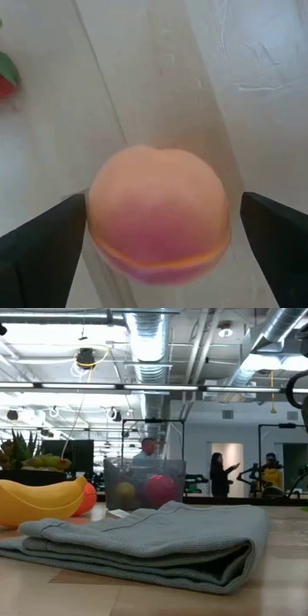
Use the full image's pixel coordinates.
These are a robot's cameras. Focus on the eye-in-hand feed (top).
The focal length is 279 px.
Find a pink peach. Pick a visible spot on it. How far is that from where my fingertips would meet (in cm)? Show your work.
Where the fingertips would meet: at (165, 203), depth: about 10.9 cm
Pink peach: at (158, 213), depth: about 8.9 cm
Ahead = object depth - fingertip depth = 8.9 - 10.9 = -2.0 cm
Right of the fingertips: about -0.4 cm
Down from the fingertips: about 0.0 cm
Straight-line distance = sqrt(ahead^2 + right^2 + down^2) = sqrt((-2.0)^2 + (-0.4)^2 + 0.0^2) = 2.0 cm
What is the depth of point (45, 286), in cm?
7.1
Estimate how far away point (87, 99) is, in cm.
13.1
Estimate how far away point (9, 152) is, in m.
0.145
